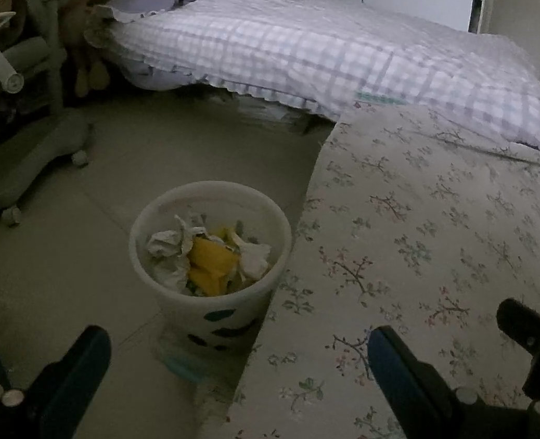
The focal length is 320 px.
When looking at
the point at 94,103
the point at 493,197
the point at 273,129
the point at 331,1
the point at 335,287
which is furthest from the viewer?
the point at 331,1

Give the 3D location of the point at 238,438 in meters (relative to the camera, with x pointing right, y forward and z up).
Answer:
(-0.020, 0.194, -0.159)

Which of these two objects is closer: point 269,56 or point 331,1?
point 269,56

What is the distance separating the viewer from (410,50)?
0.602 m

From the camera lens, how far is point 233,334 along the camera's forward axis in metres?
0.365

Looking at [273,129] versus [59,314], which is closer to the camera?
[59,314]

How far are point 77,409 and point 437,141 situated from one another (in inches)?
23.31

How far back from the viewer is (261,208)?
15.93 inches

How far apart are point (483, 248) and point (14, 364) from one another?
849mm

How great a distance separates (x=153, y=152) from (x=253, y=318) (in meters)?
0.810

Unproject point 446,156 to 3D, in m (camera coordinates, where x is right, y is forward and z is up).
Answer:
(0.298, 0.475, 0.110)

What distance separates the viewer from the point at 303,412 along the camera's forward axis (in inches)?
8.11

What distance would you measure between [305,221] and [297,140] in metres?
0.770

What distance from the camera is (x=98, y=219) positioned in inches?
30.37

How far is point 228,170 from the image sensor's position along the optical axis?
36.83 inches

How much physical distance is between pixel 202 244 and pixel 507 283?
361mm

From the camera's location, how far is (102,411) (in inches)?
17.14

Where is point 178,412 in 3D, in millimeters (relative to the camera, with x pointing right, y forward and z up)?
(-150, 458, -328)

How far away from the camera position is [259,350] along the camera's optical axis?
0.822 ft

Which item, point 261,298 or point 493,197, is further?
point 493,197

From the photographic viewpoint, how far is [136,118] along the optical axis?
3.902 ft

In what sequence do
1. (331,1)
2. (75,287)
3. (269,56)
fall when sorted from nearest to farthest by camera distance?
(75,287) → (269,56) → (331,1)

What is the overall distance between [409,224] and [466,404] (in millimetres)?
313
